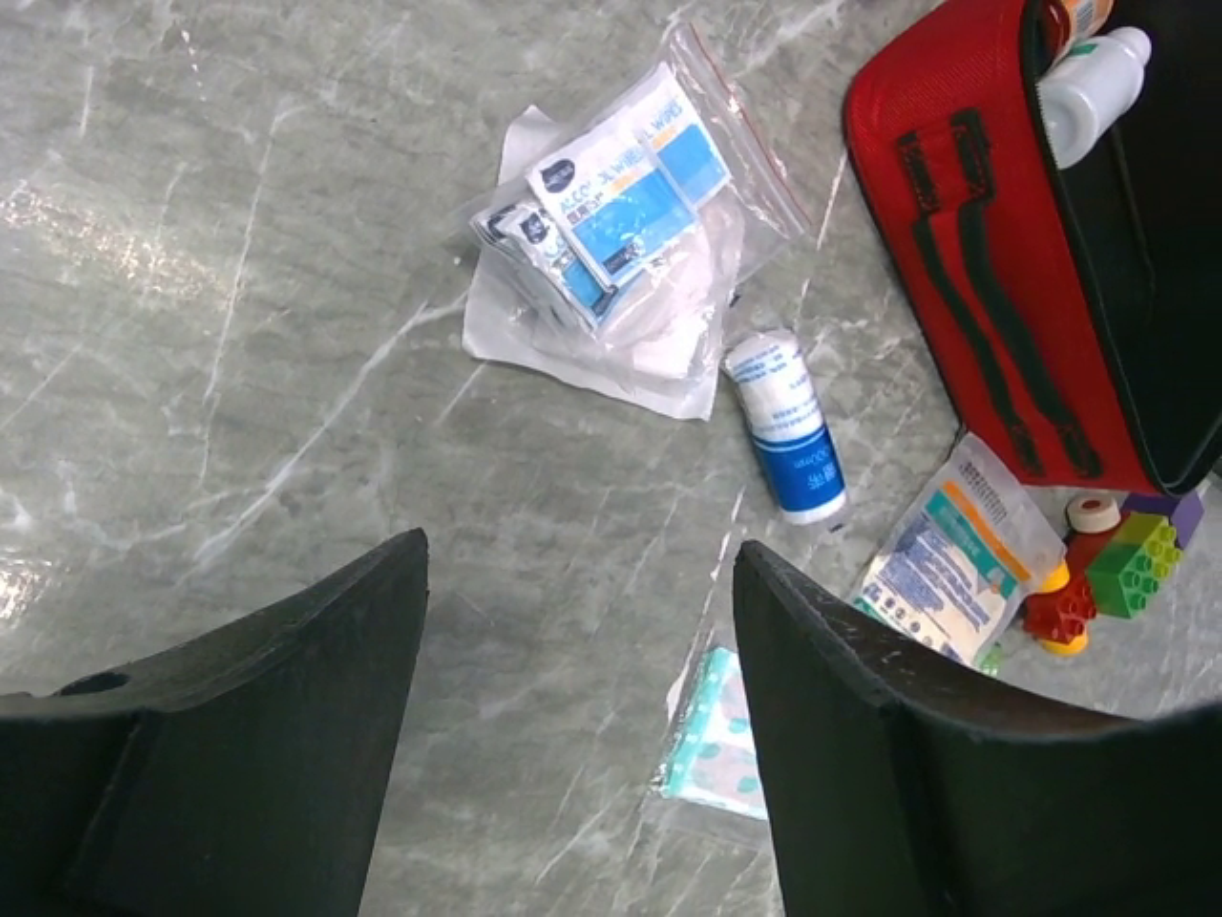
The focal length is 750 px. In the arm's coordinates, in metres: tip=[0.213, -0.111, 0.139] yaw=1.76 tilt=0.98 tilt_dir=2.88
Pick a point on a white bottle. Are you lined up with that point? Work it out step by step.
White bottle: pixel (1093, 86)
Going straight down, the gripper lands at: (390, 502)
Error right in the picture ≈ 0.337 m
Error up in the picture ≈ 0.204 m
Picture right, in the arm's axes = (cos(yaw), sin(yaw)) = (cos(1.76), sin(1.76)) = (-0.188, 0.982)
Picture up, in the arm's axes = (-sin(yaw), cos(yaw)) = (-0.982, -0.188)
Move = error right × picture right + error up × picture up = 0.337 × (-0.188, 0.982) + 0.204 × (-0.982, -0.188) = (-0.264, 0.293) m
Target = tip + move = (0.213, -0.111) + (-0.264, 0.293) = (-0.051, 0.182) m
Distance to move = √((-0.264)² + 0.293²) = 0.394 m
Lined up (within 0.02 m)? 0.394 ≥ 0.02, so no
